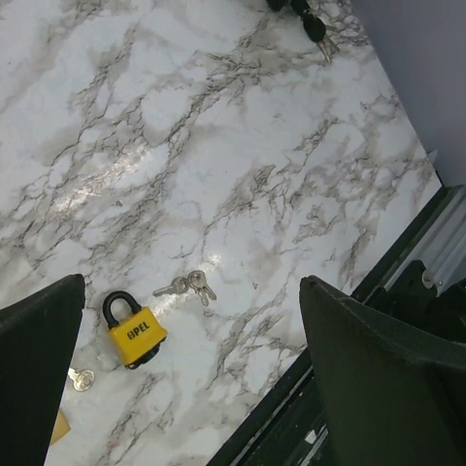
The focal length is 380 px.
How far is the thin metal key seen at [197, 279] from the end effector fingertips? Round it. Around 0.26 metres to the thin metal key seen at [197, 279].
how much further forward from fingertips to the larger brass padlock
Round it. Looks like 0.07 metres.
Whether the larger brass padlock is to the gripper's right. Nope.
